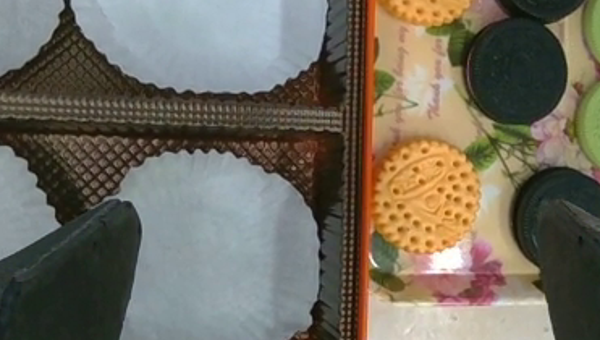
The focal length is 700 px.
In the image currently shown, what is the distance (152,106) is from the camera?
0.24 m

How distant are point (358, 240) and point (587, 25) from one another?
15.4 cm

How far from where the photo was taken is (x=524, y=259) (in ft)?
1.01

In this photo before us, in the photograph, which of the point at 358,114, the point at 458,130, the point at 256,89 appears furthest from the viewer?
the point at 458,130

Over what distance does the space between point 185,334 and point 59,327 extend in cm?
17.0

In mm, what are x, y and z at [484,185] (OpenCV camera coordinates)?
(81, 7, 305)

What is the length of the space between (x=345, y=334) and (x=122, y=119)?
0.356 feet

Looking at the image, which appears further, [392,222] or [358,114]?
[392,222]

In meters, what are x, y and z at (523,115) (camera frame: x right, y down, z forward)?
(0.096, -0.023, 0.295)

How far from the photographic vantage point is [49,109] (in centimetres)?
23.8

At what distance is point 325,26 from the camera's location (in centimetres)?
28.2

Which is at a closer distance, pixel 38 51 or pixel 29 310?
pixel 29 310

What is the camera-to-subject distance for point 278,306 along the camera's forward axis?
281 mm

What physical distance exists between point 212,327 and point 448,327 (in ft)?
0.34

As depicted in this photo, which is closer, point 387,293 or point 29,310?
point 29,310

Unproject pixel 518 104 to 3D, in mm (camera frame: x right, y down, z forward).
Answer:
(94, -28, 294)

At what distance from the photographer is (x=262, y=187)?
27.7 cm

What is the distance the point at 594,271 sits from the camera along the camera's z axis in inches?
4.54

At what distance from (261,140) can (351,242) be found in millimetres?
58

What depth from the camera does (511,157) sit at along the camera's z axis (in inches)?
12.09

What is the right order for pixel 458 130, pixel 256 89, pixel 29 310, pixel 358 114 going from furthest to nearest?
pixel 458 130 → pixel 256 89 → pixel 358 114 → pixel 29 310

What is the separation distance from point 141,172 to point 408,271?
0.12 m

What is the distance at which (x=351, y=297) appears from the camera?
25.2 cm
